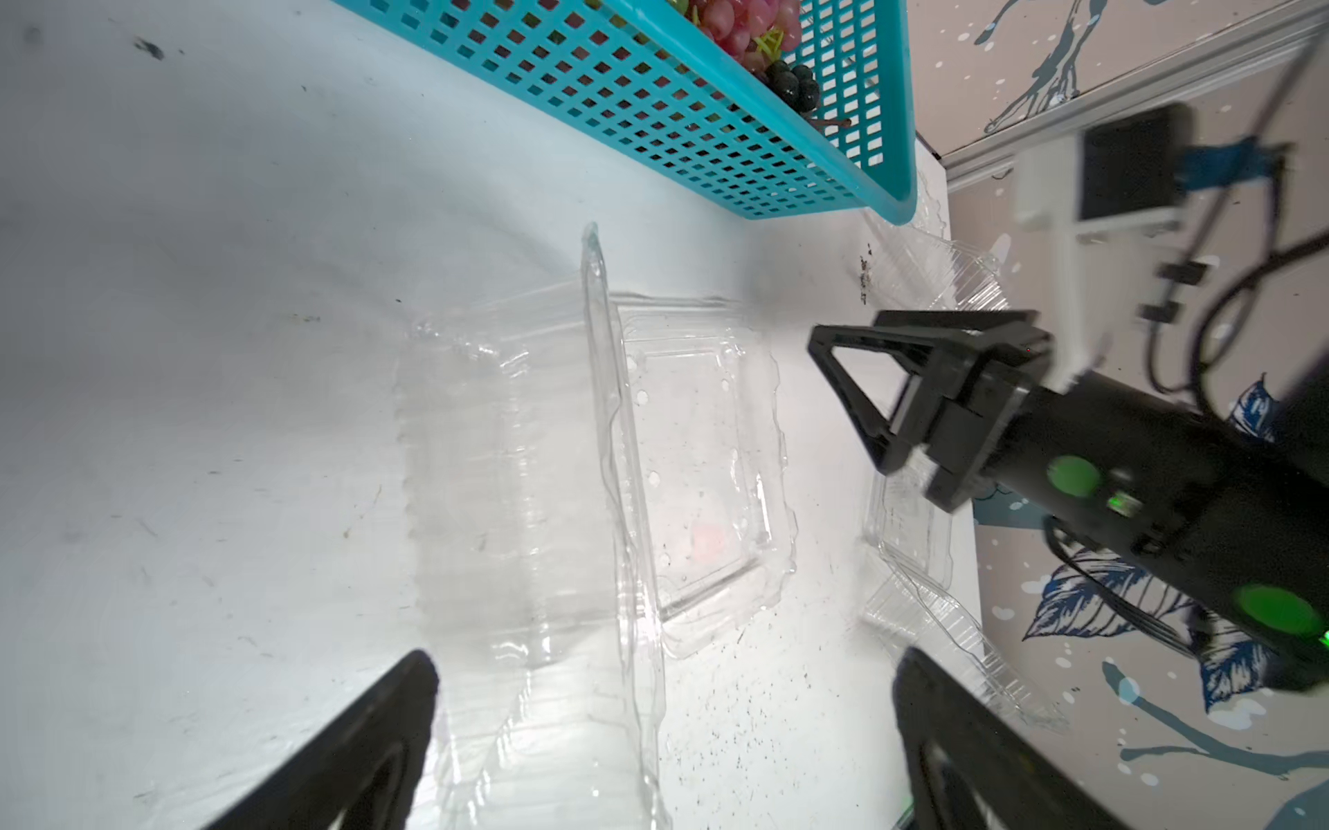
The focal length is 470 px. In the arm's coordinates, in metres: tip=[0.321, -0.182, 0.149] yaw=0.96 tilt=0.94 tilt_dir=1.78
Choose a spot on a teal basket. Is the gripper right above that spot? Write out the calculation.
Teal basket: pixel (611, 64)
Spot straight below the gripper: (441, 577)
Error right in the picture ≈ 0.031 m
Error up in the picture ≈ 0.194 m
Picture right, in the arm's axes = (cos(yaw), sin(yaw)) = (cos(0.96), sin(0.96)) = (0.574, 0.819)
Picture up, in the arm's axes = (-sin(yaw), cos(yaw)) = (-0.819, 0.574)
Move = error right * picture right + error up * picture up = 0.031 * (0.574, 0.819) + 0.194 * (-0.819, 0.574) = (-0.141, 0.137) m
New position = tip + move = (0.321, -0.182) + (-0.141, 0.137) = (0.180, -0.045) m
Length of the move = sqrt((-0.141)^2 + 0.137^2) = 0.197 m
Lined up (within 0.02 m)? 0.197 >= 0.02, so no
